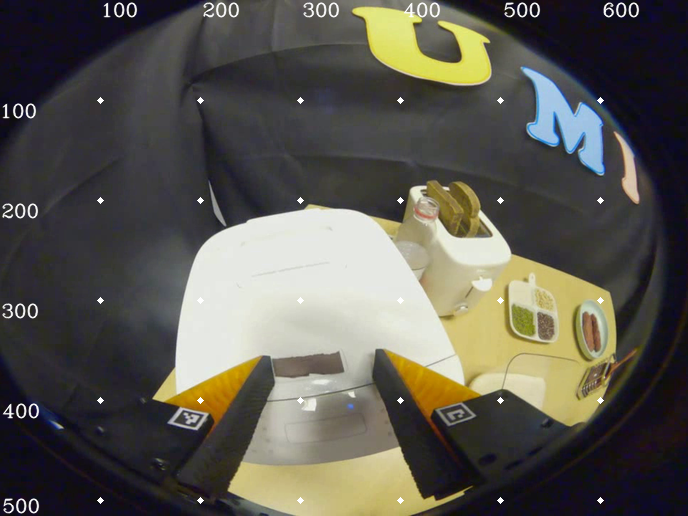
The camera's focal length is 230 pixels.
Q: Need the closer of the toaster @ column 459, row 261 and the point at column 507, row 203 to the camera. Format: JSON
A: {"result": "toaster @ column 459, row 261"}
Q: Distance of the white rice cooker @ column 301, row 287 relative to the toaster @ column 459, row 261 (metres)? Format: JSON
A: {"result_m": 0.209}
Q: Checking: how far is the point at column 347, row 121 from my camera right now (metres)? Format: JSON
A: {"result_m": 0.406}
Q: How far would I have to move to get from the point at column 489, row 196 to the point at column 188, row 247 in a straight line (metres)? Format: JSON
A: {"result_m": 0.784}
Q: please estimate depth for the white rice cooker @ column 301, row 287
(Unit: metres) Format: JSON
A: {"result_m": 0.214}
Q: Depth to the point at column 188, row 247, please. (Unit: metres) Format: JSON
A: {"result_m": 0.520}
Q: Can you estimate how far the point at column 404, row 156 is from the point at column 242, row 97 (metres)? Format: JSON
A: {"result_m": 0.384}
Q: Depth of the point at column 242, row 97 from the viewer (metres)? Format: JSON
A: {"result_m": 0.338}
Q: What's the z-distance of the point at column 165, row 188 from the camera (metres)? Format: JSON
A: {"result_m": 0.395}
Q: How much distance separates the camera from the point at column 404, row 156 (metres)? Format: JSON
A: {"result_m": 0.438}
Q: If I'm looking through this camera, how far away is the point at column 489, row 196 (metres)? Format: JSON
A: {"result_m": 0.439}
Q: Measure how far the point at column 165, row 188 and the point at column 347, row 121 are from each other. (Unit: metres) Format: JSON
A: {"result_m": 0.455}
